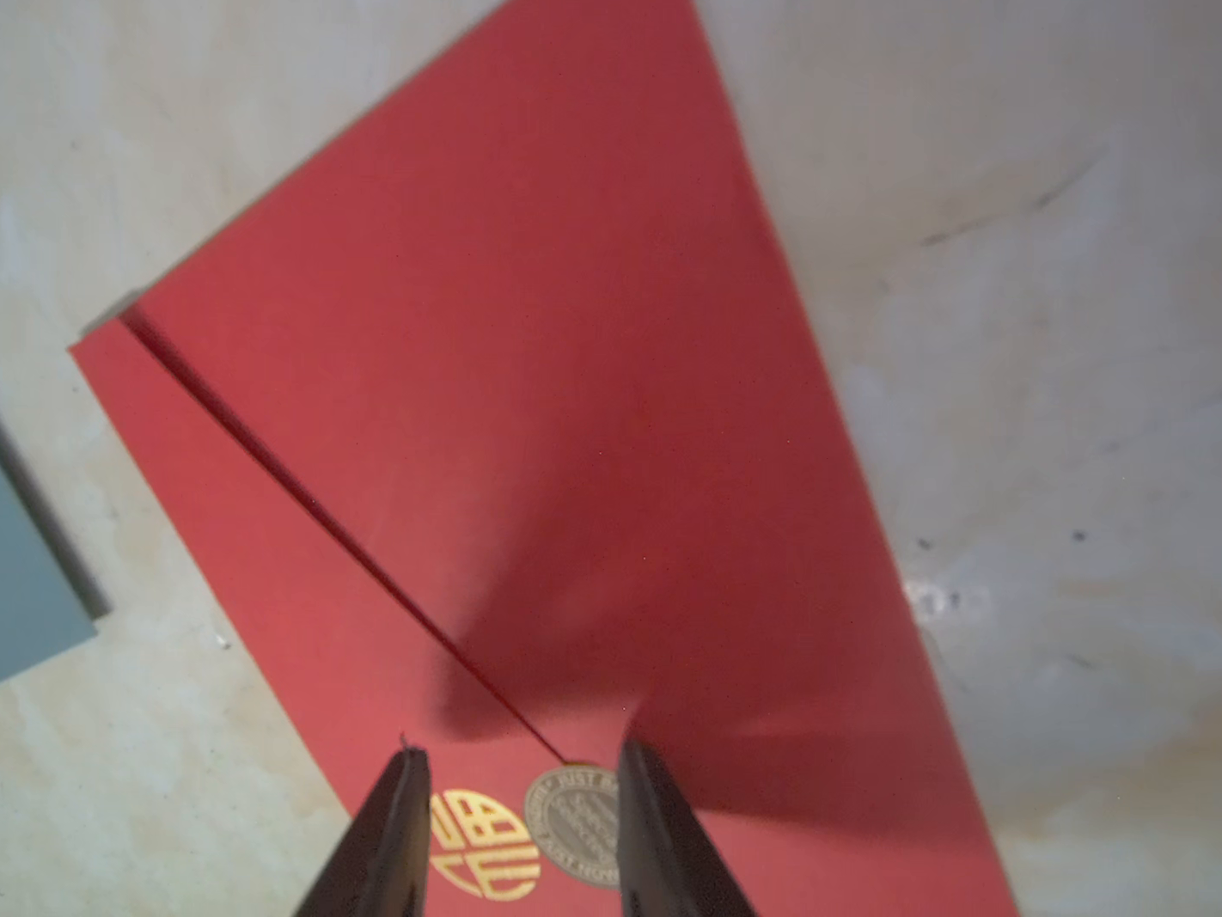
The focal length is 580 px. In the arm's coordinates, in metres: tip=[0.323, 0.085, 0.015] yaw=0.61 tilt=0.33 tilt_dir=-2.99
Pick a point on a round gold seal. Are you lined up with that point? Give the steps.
Round gold seal: at (573, 822)
Where the gripper would land: (535, 750)
Gap right in the image ≈ 0.007 m
Gap up in the image ≈ -0.014 m
Image right, in the arm's axes = (cos(yaw), sin(yaw)) = (cos(0.61), sin(0.61)) = (0.820, 0.573)
Image up, in the arm's axes = (-sin(yaw), cos(yaw)) = (-0.573, 0.820)
Move = gap right * image right + gap up * image up = 0.007 * (0.820, 0.573) + (-0.014) * (-0.573, 0.820) = (0.014, -0.007) m
Target = tip + move = (0.323, 0.085) + (0.014, -0.007) = (0.337, 0.078) m
Length of the move = sqrt(0.014^2 + (-0.007)^2) = 0.016 m
Lined up (within 0.02 m)? 0.016 < 0.02, so yes
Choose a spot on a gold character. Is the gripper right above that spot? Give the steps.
Gold character: at (480, 854)
Where the gripper would land: (535, 750)
Gap right in the image ≈ -0.011 m
Gap up in the image ≈ -0.028 m
Image right, in the arm's axes = (cos(yaw), sin(yaw)) = (cos(0.61), sin(0.61)) = (0.820, 0.573)
Image up, in the arm's axes = (-sin(yaw), cos(yaw)) = (-0.573, 0.820)
Move = gap right * image right + gap up * image up = -0.011 * (0.820, 0.573) + (-0.028) * (-0.573, 0.820) = (0.007, -0.029) m
Target = tip + move = (0.323, 0.085) + (0.007, -0.029) = (0.330, 0.056) m
Length of the move = sqrt(0.007^2 + (-0.029)^2) = 0.030 m
Lined up (within 0.02 m)? 0.030 >= 0.02, so no
